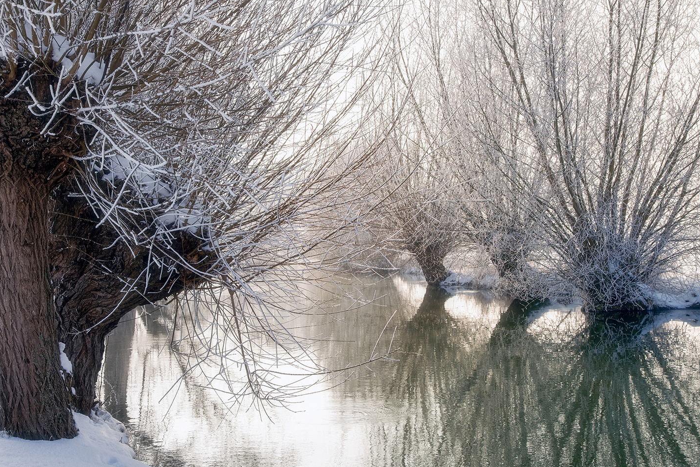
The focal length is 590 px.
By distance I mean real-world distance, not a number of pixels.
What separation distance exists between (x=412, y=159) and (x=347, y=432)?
10.2ft

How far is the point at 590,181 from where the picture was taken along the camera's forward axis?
40.2ft

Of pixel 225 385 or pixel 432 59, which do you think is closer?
pixel 225 385

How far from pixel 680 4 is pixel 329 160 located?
10.3m

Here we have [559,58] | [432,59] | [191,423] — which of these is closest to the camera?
[191,423]

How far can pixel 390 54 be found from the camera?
16.2 ft

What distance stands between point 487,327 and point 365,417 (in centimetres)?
600

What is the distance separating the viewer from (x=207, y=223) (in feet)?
13.0

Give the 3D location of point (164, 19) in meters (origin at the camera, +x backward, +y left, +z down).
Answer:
(-4.00, 1.24, -1.43)

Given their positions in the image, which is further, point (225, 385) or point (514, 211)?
point (514, 211)

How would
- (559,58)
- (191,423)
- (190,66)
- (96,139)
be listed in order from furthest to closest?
1. (559,58)
2. (191,423)
3. (190,66)
4. (96,139)

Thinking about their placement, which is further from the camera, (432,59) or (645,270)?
(432,59)

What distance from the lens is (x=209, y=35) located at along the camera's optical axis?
4.26 meters

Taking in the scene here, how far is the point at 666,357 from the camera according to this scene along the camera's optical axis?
885 cm

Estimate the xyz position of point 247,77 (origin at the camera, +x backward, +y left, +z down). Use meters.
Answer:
(-4.22, 0.72, -1.11)

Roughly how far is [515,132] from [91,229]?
406 inches

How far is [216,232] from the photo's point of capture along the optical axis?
436 centimetres

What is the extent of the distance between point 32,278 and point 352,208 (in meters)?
2.57

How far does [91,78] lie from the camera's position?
3.57 m

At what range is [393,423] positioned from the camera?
606cm

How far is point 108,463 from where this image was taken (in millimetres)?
3784

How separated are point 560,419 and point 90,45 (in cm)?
561

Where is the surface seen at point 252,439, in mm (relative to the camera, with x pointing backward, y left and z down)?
(-5646, 920, 1948)
